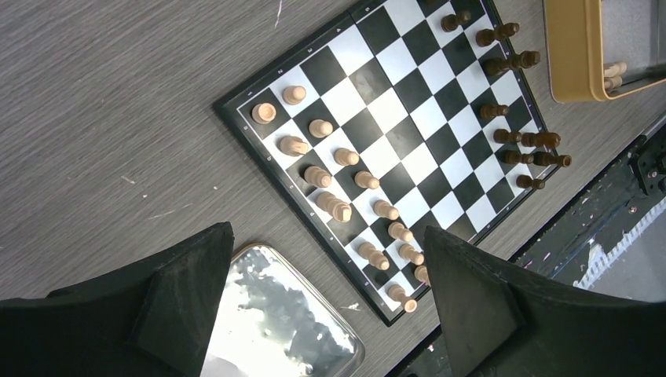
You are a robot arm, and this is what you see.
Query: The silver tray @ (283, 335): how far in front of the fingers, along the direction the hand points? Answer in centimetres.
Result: 2.3 cm
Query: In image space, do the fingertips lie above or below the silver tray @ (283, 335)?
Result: Above
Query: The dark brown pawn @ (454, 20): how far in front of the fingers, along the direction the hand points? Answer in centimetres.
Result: 24.4 cm
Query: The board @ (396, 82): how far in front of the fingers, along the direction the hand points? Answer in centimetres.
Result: 19.8 cm
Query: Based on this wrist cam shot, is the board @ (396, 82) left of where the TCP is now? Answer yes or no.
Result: No
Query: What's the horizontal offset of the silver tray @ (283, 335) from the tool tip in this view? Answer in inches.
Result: 1.8 in left
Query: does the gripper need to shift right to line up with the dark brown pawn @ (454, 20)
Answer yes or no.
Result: Yes
